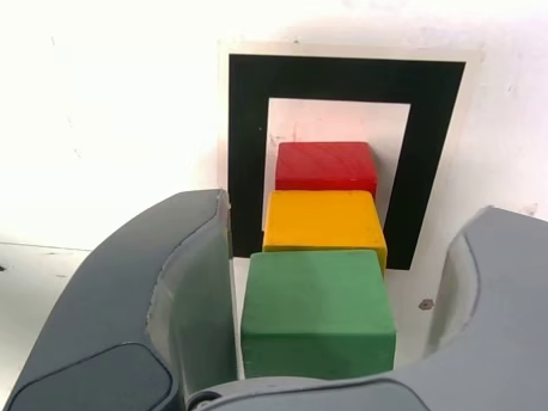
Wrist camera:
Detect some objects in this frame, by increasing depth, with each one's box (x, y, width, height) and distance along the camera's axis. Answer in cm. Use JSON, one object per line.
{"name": "yellow block", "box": [263, 191, 123, 80], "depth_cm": 16.4}
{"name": "red block", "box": [275, 142, 102, 56], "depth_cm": 19.6}

